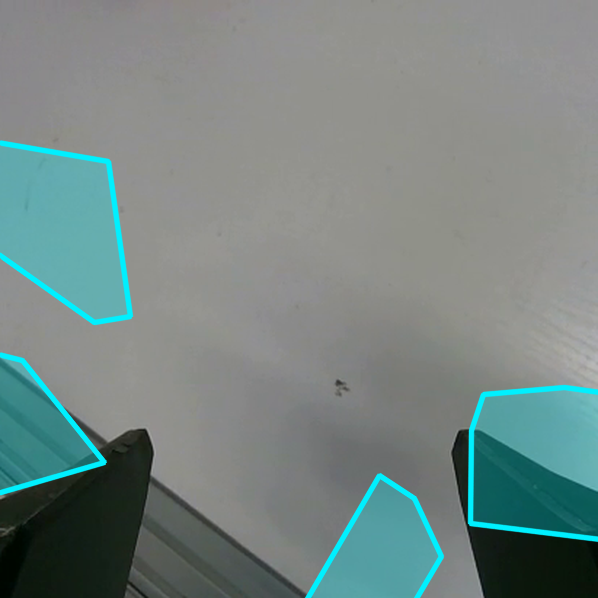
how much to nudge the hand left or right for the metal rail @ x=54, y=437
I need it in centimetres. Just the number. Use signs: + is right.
-18.9
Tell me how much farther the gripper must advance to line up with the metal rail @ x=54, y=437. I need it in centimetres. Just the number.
16.1
